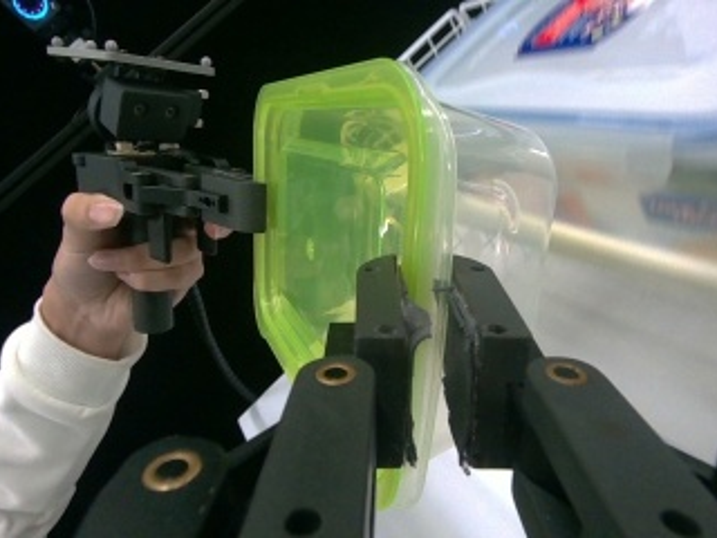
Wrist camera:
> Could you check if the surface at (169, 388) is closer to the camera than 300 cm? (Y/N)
Y
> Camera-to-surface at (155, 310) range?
31.2 cm or so.
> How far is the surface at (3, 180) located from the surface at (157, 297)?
That's roughly 91.7 cm.
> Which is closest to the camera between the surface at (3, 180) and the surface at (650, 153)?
The surface at (650, 153) is nearer.
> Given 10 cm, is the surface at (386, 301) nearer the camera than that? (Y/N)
Y
